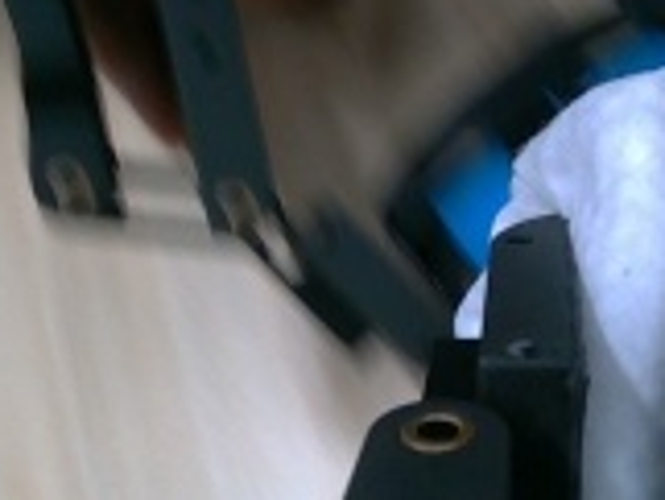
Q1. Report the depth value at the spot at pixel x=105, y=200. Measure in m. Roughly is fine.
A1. around 0.14 m

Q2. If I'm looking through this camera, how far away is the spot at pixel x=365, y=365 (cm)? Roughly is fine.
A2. around 17 cm

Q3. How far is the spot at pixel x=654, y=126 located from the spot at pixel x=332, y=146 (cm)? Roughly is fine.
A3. around 12 cm

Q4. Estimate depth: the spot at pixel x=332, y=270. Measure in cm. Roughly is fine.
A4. around 14 cm

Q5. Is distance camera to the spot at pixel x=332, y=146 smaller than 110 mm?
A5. no

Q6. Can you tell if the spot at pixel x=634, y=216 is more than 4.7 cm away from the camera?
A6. yes

